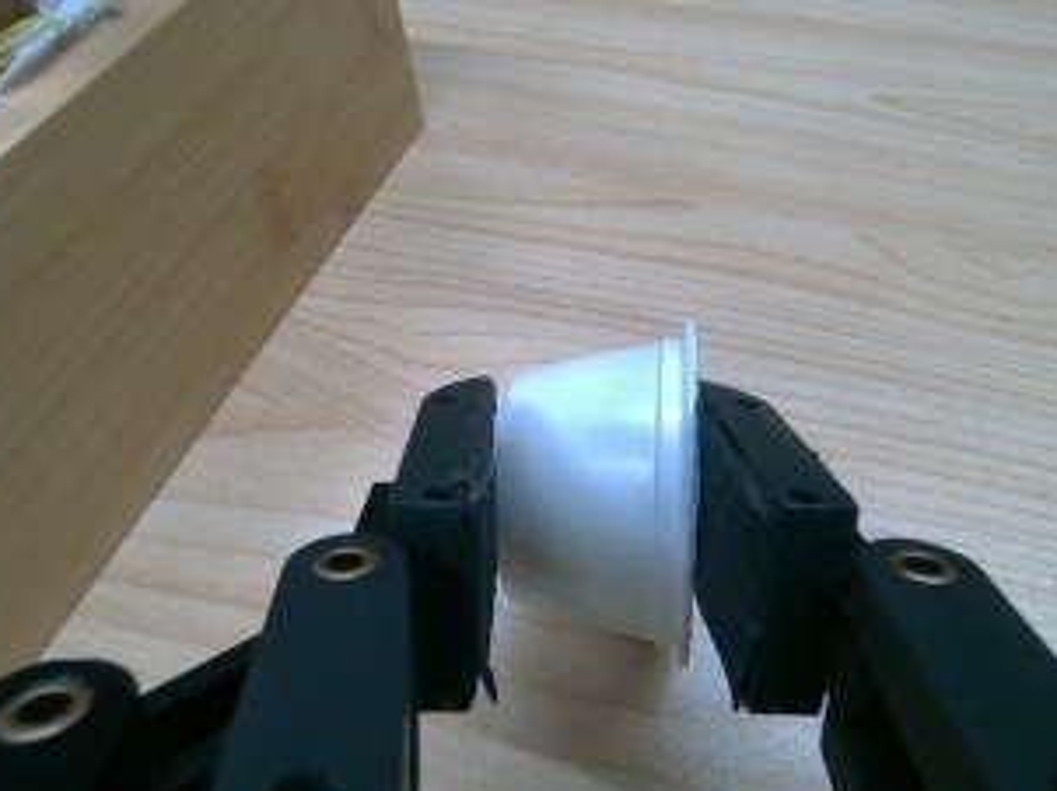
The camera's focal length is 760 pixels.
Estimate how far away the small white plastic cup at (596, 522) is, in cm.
9.9
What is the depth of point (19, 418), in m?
0.130
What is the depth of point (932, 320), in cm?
17.7
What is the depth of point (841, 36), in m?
0.246
